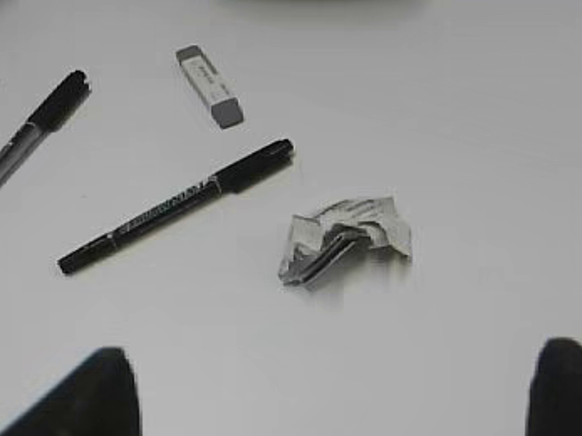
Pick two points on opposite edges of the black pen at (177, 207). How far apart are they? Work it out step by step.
Actual span ≈ 13.6 cm
Edge pixels: (61, 268), (292, 148)
Apparent span = √((292 - 61)² + (268 - 148)²) = 260 px
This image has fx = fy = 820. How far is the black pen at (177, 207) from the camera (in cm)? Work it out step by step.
Distance = focal length · actual span / apparent span = 820 · 13.6 / 260 = 42.9 cm
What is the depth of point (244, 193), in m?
0.446
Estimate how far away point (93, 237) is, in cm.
42.6
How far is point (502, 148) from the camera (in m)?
0.470
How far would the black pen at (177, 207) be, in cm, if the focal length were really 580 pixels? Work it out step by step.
Distance = focal length · actual span / apparent span = 580 · 13.6 / 260 = 30.3 cm
